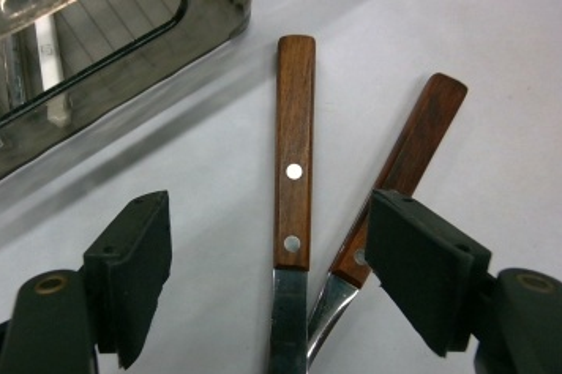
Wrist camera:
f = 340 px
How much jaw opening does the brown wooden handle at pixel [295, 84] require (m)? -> around 0.014 m
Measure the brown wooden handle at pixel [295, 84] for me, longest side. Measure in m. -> around 0.095 m
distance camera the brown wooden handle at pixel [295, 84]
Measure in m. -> around 0.141 m
